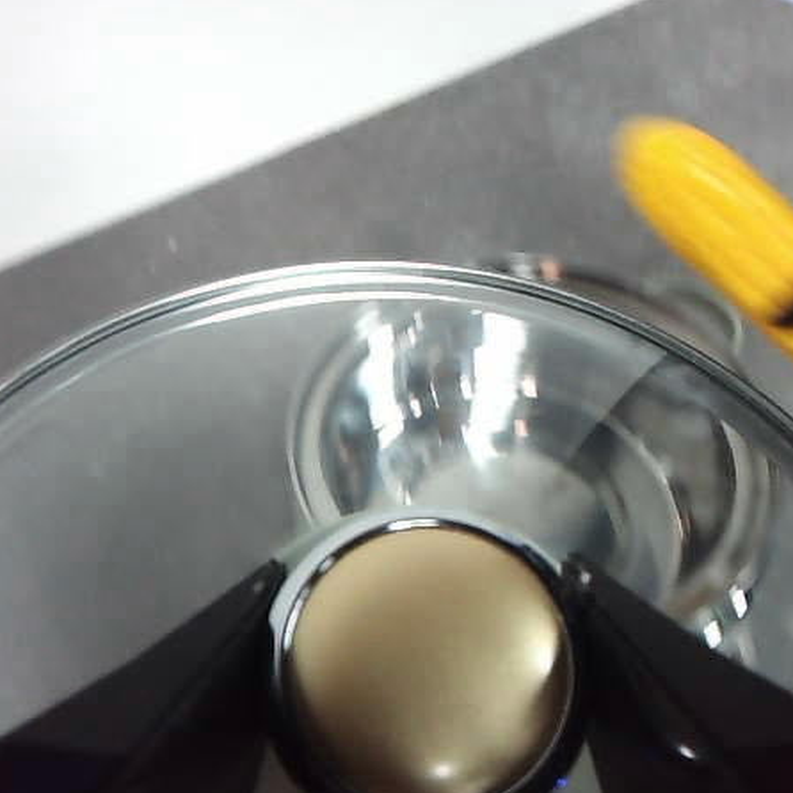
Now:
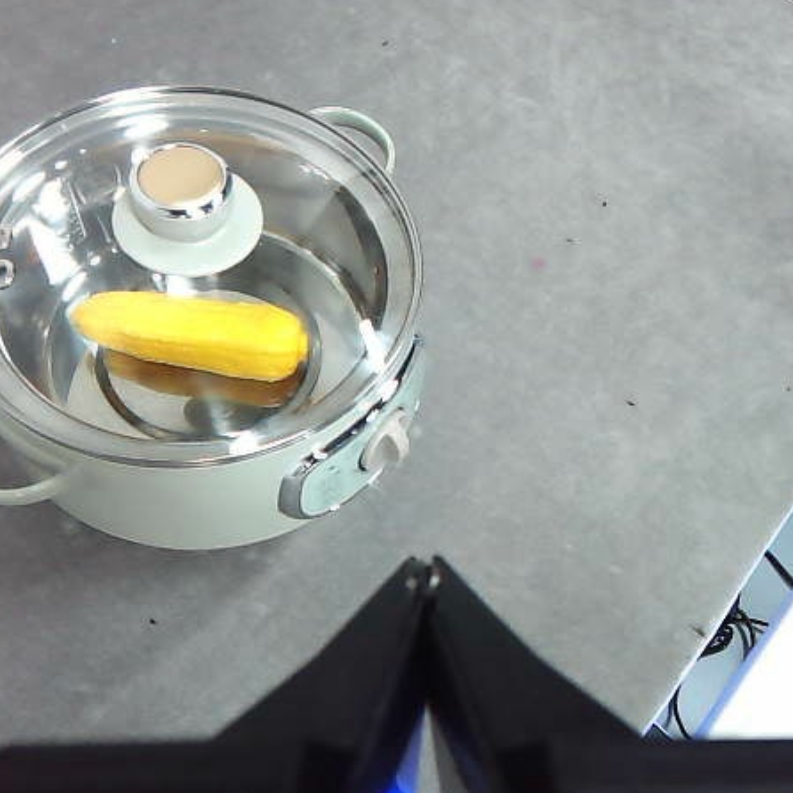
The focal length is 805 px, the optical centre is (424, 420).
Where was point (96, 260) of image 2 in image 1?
[421, 416]
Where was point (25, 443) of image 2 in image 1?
hidden
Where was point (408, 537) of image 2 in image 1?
hidden
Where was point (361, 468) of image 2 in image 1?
hidden
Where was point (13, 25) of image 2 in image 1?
[340, 188]
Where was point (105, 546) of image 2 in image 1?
hidden
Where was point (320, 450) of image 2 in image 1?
hidden
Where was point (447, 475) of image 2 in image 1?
hidden
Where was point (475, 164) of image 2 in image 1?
hidden
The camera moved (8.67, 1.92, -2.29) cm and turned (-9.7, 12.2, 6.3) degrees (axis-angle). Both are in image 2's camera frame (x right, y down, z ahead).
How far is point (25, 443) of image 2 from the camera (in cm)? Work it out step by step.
Match in image 1: hidden, so can't triangulate
Estimated depth ~ 38.2 cm
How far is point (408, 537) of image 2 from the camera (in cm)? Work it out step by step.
Match in image 1: hidden, so can't triangulate
Estimated depth ~ 50.8 cm
